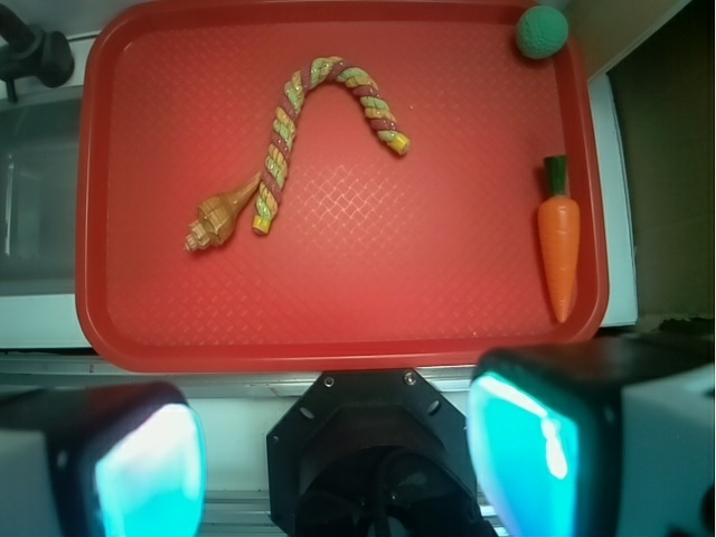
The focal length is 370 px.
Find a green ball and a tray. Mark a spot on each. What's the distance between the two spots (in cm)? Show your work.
Green ball: pixel (543, 30), depth ≈ 27.3 cm
Tray: pixel (336, 336), depth ≈ 28.9 cm
Offset across the image ≈ 29.1 cm
Depth offset = 28.9 − 27.3 = 1.6 cm
Total distance = √(offset across the image² + depth offset²) = √(29.1² + 1.6²) = 29.1 cm
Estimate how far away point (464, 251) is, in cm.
29.6
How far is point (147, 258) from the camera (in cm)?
28.8
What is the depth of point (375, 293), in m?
0.292
